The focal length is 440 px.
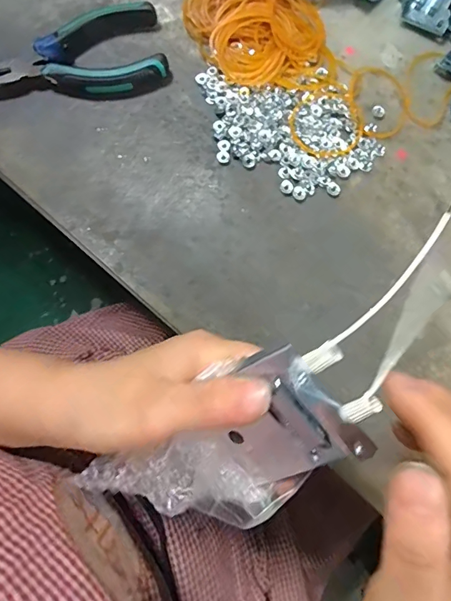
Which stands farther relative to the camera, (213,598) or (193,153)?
(213,598)

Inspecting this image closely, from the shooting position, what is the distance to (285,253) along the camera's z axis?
30.4cm

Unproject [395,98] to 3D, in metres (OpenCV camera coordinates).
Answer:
(0.131, -0.157, 0.313)

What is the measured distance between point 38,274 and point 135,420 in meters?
1.026

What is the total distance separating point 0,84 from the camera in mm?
315

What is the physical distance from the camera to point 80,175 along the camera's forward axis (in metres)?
0.315

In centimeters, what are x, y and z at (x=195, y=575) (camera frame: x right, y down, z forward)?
(-2.0, 19.9, 36.4)

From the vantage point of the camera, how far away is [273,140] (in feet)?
1.002

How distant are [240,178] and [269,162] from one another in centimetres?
2.5

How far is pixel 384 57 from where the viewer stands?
31.8cm

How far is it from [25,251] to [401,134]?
1029mm

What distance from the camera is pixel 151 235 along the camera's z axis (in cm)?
30.9

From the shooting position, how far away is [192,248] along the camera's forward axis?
0.308 metres

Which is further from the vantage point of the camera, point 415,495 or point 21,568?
point 21,568

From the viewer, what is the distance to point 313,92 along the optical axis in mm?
307

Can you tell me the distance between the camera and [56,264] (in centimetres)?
112.5

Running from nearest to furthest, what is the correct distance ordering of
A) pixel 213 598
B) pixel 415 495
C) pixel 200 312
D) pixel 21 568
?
pixel 415 495, pixel 21 568, pixel 200 312, pixel 213 598

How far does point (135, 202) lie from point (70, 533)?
19.7 centimetres

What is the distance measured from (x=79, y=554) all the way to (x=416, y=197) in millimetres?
294

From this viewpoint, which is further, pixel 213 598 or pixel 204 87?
pixel 213 598

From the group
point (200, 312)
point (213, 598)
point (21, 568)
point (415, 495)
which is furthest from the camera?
point (213, 598)

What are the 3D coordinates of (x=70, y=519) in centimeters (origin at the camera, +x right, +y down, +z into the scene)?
(-8.0, 11.1, 25.5)

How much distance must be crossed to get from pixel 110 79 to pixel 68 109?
3.9 centimetres
